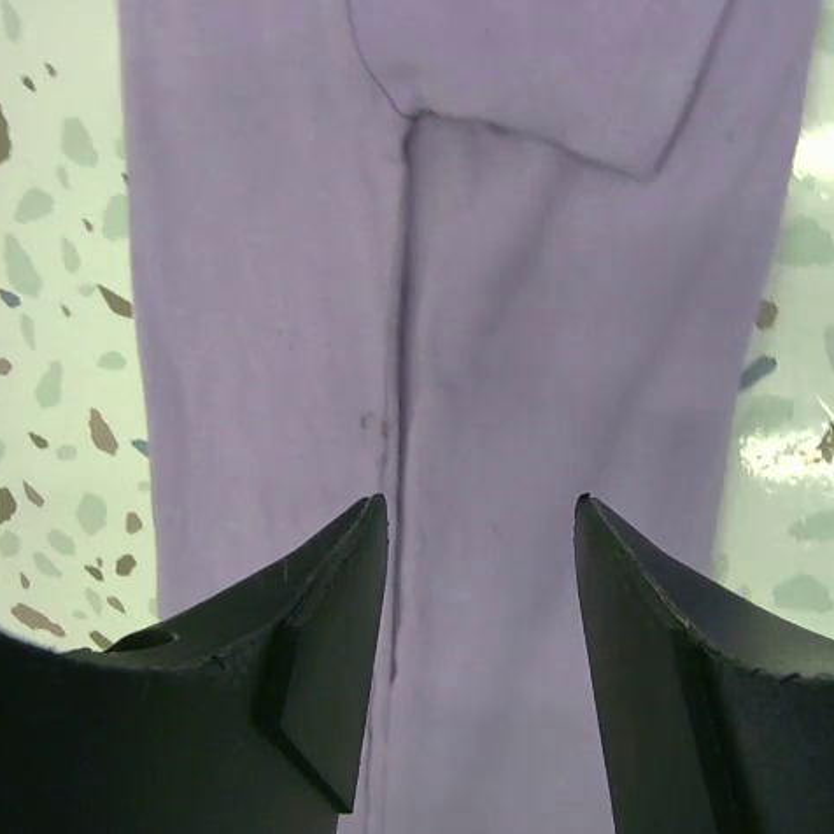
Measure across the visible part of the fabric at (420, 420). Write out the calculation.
True span ≈ 22.7 cm
Edges: (149, 420), (729, 420)
Span in pixels = 729 - 149 = 580 px
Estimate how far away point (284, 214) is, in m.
0.248
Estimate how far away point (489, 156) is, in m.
0.226
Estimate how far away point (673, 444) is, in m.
0.236
